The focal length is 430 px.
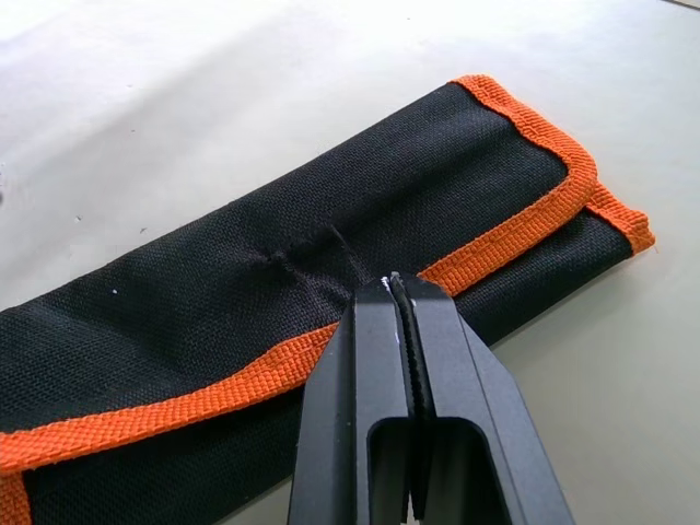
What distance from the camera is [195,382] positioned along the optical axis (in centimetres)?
8.9

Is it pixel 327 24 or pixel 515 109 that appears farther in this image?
pixel 327 24

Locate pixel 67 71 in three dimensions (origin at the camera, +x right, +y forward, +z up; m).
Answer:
(-0.133, 0.196, 0.087)

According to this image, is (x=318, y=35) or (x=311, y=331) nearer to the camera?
(x=311, y=331)

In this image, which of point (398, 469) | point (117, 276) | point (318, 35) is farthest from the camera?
point (318, 35)

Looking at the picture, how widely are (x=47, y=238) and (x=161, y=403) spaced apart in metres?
0.089

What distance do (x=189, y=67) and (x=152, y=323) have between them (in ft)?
0.423

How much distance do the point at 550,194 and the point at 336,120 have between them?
0.252 feet

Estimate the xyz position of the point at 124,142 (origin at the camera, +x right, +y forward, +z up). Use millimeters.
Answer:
(-87, 161, 44)

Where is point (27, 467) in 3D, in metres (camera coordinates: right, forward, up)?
(-0.060, 0.078, -0.039)

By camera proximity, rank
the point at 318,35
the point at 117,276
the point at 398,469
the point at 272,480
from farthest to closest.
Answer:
the point at 318,35
the point at 117,276
the point at 272,480
the point at 398,469

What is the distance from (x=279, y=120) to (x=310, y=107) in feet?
0.040

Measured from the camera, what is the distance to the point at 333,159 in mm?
117

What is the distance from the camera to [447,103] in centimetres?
12.4

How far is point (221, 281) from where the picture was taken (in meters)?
0.102

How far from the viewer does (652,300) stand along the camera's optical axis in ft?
0.336

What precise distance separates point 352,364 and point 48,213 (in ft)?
0.456

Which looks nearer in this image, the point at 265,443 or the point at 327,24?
the point at 265,443

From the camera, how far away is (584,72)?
0.465 ft

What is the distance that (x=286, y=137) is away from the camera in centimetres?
14.8

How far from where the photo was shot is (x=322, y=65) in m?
0.166

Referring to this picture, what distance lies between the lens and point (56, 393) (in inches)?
3.52
